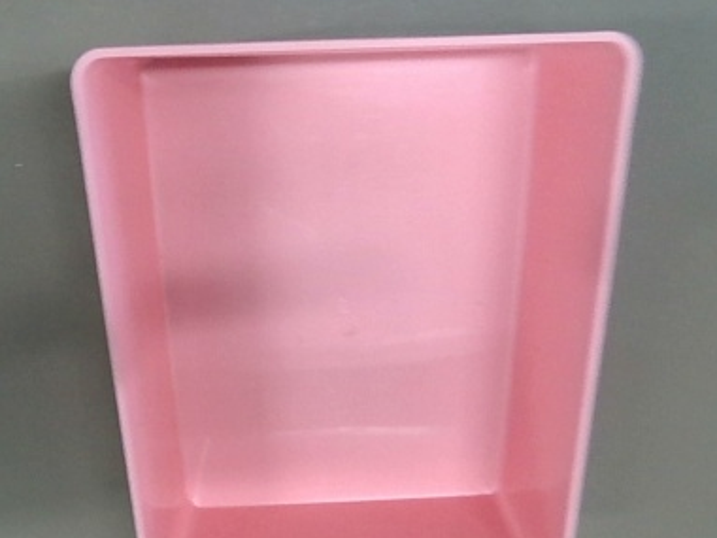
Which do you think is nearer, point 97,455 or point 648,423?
point 97,455

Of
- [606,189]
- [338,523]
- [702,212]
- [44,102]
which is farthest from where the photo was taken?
[338,523]

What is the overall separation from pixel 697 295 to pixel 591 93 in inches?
7.25

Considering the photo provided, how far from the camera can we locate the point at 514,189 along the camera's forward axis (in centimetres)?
43.8

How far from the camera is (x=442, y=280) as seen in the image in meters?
0.453

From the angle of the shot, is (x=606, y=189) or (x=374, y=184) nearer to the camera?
(x=606, y=189)

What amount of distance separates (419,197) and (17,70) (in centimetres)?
23.4

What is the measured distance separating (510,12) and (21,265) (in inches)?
12.31

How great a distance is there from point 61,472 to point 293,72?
0.303 metres

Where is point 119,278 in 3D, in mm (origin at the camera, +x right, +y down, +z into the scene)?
(-117, 5, 351)

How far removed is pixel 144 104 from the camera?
400 millimetres

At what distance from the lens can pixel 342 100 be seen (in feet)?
1.344

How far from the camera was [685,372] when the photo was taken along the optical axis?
0.493 meters

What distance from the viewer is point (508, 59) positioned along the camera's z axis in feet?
1.349

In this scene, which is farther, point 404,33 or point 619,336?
point 619,336

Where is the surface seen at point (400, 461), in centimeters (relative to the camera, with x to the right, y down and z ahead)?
(2.8, 13.2, 49.8)

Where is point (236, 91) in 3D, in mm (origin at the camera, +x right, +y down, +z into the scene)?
(-67, -97, 402)

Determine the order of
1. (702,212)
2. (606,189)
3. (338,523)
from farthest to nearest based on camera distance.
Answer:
(338,523) > (702,212) > (606,189)

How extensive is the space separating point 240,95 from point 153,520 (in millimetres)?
247

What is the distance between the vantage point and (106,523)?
0.490 metres

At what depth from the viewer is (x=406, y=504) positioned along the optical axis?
504 mm

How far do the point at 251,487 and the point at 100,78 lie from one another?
0.296 m

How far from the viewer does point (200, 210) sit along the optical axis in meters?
0.424
